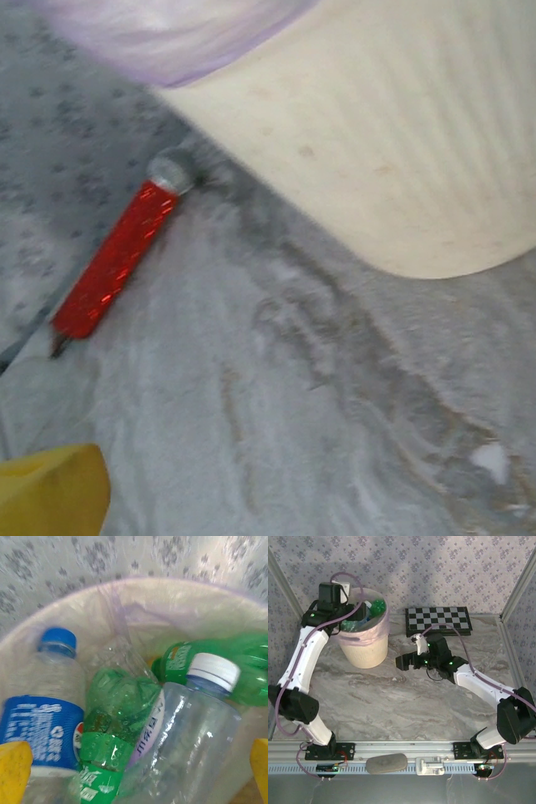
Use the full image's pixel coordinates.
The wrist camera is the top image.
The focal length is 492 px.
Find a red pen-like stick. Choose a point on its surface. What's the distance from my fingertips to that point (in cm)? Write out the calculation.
Where the fingertips would meet: pixel (348, 466), depth ≈ 9.3 cm
Red pen-like stick: pixel (117, 261), depth ≈ 51.7 cm
Ahead = object depth − fingertip depth = 51.7 − 9.3 = 42.4 cm
Right of the fingertips ≈ -24.0 cm
Down from the fingertips ≈ -5.5 cm
Distance = √(ahead² + right² + down²) = √(42.4² + (-24.0)² + (-5.5)²) = 49.0 cm
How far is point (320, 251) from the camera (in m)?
0.403
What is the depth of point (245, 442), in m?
0.356
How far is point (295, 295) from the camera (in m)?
0.396
